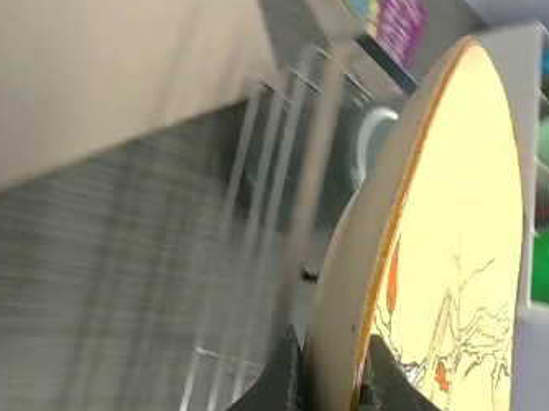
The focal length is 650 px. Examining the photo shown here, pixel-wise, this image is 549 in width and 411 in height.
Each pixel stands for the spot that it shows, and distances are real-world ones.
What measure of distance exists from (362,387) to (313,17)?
0.490 meters

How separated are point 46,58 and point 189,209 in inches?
5.02

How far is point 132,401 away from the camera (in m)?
0.398

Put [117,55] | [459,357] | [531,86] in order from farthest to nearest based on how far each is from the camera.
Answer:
[531,86], [117,55], [459,357]

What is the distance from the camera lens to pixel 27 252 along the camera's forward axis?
35.8cm

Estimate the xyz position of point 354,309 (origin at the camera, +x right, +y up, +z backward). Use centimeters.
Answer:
(1.4, -1.8, -11.1)

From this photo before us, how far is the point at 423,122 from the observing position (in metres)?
0.131

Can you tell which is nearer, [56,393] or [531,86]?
[56,393]

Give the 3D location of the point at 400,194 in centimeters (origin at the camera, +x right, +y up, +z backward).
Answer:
(2.3, 0.2, -11.7)

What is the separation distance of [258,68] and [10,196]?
7.96 inches

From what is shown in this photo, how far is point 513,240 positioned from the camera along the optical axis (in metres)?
0.246

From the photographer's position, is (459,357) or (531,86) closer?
(459,357)

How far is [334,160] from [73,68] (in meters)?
0.157

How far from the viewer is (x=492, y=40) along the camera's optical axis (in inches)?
29.82

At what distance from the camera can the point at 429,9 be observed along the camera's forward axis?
2.342ft

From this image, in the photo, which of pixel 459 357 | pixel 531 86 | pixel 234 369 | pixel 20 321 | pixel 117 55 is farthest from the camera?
pixel 531 86

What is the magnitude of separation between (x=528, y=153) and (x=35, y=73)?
52.3 centimetres

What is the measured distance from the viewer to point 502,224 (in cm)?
23.3

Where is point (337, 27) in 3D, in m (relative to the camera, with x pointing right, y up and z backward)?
(0.055, 0.150, -0.556)

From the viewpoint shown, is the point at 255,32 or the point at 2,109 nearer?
the point at 2,109

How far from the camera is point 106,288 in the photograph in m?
0.391

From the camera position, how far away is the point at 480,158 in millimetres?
203

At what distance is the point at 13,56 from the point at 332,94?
0.171m
